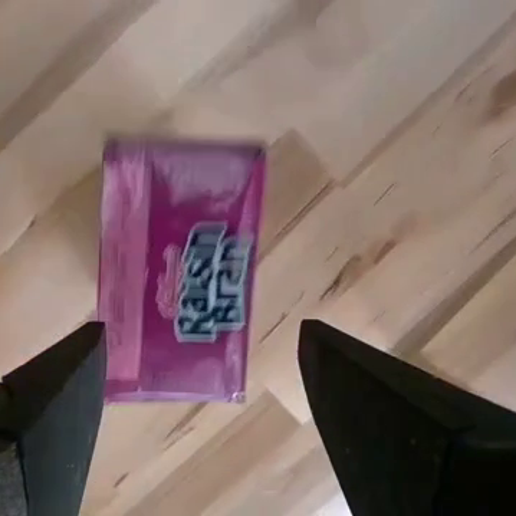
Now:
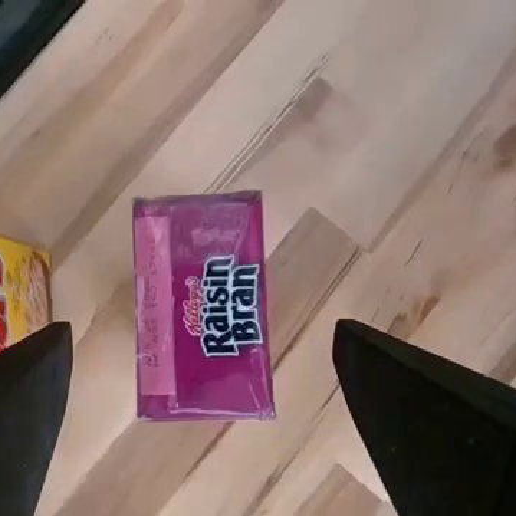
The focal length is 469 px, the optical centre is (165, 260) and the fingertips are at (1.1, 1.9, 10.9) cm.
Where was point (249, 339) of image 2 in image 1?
[229, 322]
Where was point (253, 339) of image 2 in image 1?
[234, 322]
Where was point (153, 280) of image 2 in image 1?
[124, 247]
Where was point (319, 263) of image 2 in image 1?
[289, 191]
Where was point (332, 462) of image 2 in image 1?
[262, 388]
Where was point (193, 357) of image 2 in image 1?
[163, 341]
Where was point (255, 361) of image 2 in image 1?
[232, 347]
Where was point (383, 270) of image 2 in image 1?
[350, 208]
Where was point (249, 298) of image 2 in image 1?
[236, 276]
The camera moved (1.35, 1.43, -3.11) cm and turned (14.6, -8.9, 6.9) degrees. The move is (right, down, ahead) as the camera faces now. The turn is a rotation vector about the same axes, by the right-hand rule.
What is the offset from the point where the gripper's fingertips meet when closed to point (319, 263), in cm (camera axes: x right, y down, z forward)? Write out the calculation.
Same point in image 1: (289, 191)
Lens distortion: small
Corrected for the turn = (289, 191) rotated by (-14.6, 8.9, -6.9) degrees = (367, 291)
Shift in x = 367 - 319 = 48 px
Pixels from centre = 367 - 165 = 202 px
Depth = (focal length * move right - pixels from centre * move ahead) / shift = (469 * 1.35 - 202 * (-3.11)) / 48 = (633.15 - (-628.22)) / 48 = 1261.37 / 48 = 26.3 cm
Right of the camera = (x - centre x) * depth / focal length = (319 - 165) * 26.3 / 469 = 8.6 cm
Down from the camera = (y - centre y) * depth / focal length = (263 - 260) * 26.3 / 469 = 0.2 cm
From the fingertips = (right, down, depth) - fingertips = (8.6, 0.2, 26.3) - (1.1, 1.9, 10.9) = (7.5, -1.7, 15.4) cm
Between the fingers? no
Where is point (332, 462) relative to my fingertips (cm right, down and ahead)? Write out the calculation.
Same point in image 1: (262, 388)
Lens distortion: small
Corrected for the turn = (262, 388) rotated by (-14.6, 8.9, -6.9) degrees = (383, 520)
Shift in y = 520 - 462 = 58 px
Pixels from centre = 520 - 260 = 260 px
Depth = (focal length * move down - pixels from centre * move ahead) / shift = (469 * 1.43 - 260 * (-3.11)) / 58 = (670.67 - (-808.6)) / 58 = 1479.27 / 58 = 25.5 cm
Right of the camera: about 9.2 cm
Down from the camera: about 11.1 cm
From the fingertips = (right, down, depth) - fingertips = (9.2, 11.1, 25.5) - (1.1, 1.9, 10.9) = (8.1, 9.2, 14.6) cm
Between the fingers? no
